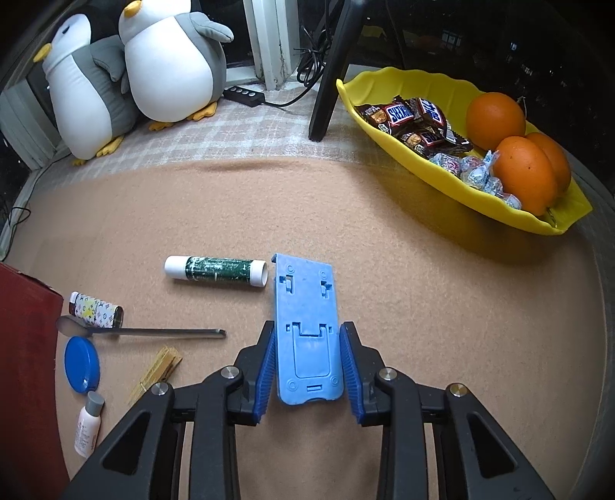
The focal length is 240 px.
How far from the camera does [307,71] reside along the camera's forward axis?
0.24m

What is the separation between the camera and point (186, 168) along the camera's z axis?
194 mm

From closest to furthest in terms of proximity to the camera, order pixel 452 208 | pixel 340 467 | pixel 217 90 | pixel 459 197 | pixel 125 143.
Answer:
1. pixel 340 467
2. pixel 459 197
3. pixel 452 208
4. pixel 217 90
5. pixel 125 143

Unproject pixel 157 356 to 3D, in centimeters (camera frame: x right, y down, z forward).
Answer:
(-9.4, 5.5, 12.0)

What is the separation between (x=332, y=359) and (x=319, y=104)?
199mm

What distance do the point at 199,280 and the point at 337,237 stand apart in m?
0.10

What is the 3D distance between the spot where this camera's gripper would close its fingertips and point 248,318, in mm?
40

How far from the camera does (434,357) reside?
126 millimetres

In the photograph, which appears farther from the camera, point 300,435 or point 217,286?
point 217,286

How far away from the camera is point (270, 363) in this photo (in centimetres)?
9.6

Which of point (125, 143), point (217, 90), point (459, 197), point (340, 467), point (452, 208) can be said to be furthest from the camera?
point (125, 143)

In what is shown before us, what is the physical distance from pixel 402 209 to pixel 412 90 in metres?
0.16

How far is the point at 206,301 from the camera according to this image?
14.5 cm

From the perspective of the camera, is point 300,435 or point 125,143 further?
point 125,143

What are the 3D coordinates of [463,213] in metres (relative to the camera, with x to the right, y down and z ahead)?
(0.129, -0.045, 0.163)

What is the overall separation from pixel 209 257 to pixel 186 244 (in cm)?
3.5

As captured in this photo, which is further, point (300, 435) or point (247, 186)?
point (247, 186)

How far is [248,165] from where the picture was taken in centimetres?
18.8

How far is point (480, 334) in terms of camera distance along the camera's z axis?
0.420ft

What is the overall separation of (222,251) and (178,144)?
16.7 cm

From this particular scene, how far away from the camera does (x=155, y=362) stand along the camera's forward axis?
0.387 feet

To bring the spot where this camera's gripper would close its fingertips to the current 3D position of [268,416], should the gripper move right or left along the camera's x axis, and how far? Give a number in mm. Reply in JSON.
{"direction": "left", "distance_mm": 24}

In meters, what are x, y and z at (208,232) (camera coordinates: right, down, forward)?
(-0.074, -0.026, 0.164)

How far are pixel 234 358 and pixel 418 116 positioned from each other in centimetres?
23.3

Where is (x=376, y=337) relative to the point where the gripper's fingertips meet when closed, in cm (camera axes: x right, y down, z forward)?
(3.9, 0.5, 0.4)

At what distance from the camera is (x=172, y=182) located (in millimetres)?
188

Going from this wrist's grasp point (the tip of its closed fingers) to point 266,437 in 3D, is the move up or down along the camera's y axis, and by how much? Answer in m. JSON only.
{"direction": "down", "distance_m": 0.063}
